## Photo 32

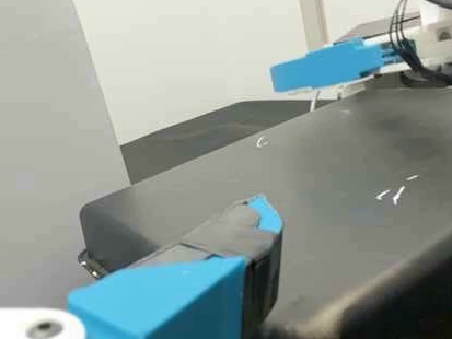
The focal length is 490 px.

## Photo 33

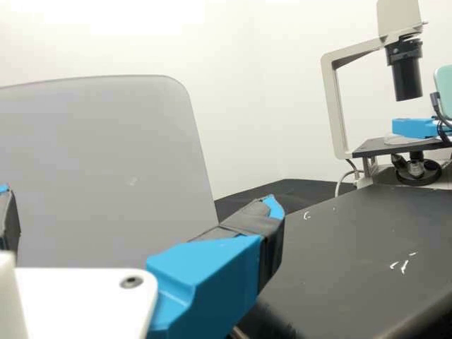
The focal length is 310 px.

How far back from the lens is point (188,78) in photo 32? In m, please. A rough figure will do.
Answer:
approximately 1.30 metres
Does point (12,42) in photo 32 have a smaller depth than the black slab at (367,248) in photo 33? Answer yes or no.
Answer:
no
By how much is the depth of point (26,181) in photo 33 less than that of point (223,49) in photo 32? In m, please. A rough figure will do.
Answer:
1.01 metres
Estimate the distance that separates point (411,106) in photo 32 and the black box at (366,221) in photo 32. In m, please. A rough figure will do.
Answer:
approximately 0.21 metres
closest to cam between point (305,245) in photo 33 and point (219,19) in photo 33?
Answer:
point (305,245) in photo 33
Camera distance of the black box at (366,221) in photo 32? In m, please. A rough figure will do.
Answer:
approximately 0.24 metres
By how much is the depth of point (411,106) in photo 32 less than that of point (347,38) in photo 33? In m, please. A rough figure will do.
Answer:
0.59 metres
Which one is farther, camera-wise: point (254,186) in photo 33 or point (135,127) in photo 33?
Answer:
point (254,186) in photo 33
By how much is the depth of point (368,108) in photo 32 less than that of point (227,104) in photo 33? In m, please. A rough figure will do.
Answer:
0.82 metres
